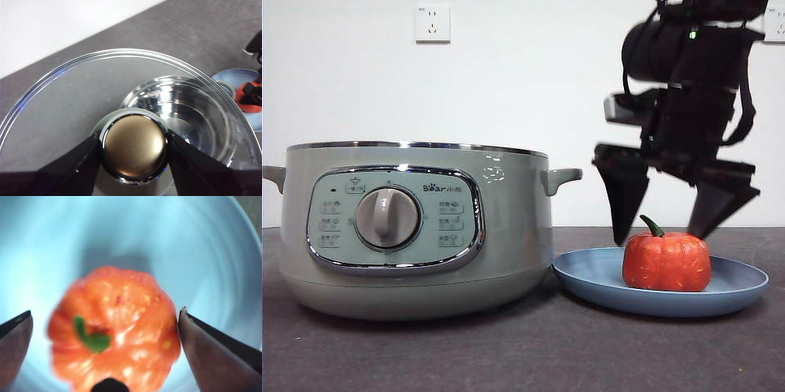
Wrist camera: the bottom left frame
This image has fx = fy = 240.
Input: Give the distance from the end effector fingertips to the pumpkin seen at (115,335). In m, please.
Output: 0.013 meters
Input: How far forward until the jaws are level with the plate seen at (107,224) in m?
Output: 0.059 meters
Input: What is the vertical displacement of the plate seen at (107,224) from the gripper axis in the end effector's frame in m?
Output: up 0.041 meters
